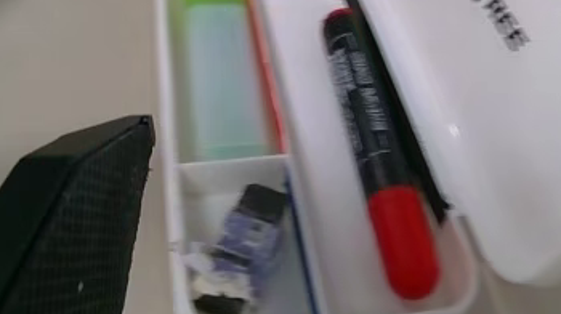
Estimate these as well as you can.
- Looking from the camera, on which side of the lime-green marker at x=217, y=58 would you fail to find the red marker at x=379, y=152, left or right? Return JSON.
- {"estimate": "left"}
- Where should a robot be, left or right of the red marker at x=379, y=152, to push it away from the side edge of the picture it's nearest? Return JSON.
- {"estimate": "right"}
